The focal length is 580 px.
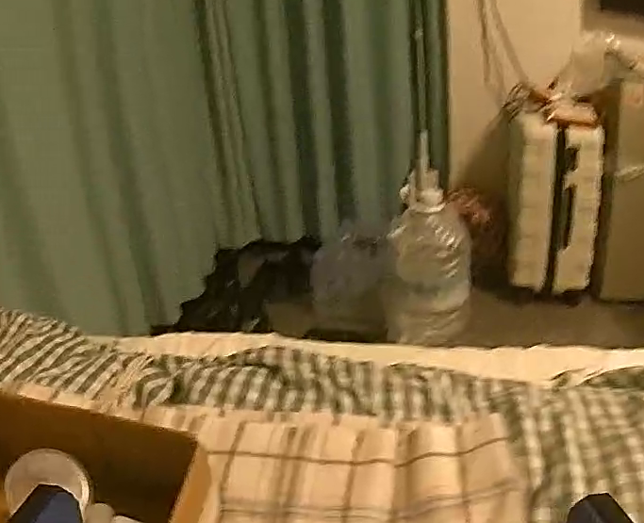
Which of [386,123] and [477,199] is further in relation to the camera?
[386,123]

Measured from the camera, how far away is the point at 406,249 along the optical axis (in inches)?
66.90

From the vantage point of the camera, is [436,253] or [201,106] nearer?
[436,253]

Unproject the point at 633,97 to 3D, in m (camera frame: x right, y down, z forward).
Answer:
(0.984, -0.548, 1.621)

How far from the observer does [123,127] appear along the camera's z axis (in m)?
1.604

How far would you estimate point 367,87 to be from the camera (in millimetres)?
2206

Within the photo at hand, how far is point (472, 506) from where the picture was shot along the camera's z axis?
40.8 cm

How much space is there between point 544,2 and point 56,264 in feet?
6.054

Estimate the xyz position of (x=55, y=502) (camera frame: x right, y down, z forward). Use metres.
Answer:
(-0.049, 0.043, 0.091)

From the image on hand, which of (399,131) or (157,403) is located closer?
(157,403)

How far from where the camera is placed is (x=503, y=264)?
2049mm

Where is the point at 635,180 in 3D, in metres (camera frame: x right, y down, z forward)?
(1.031, -0.290, 1.714)

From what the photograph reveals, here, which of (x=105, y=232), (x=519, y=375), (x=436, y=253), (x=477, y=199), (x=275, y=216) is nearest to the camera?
(x=519, y=375)

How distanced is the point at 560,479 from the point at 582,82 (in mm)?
1816

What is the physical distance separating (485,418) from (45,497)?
445 millimetres

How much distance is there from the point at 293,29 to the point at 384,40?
0.350m

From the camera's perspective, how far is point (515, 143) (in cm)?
182.5

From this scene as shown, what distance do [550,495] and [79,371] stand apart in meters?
0.471

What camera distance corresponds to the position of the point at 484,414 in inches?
19.78

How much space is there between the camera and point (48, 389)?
1.748ft

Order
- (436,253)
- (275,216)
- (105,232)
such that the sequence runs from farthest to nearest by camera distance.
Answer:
(275,216) > (436,253) > (105,232)

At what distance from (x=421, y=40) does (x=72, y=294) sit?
156.4 centimetres

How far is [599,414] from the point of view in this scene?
47.3 cm
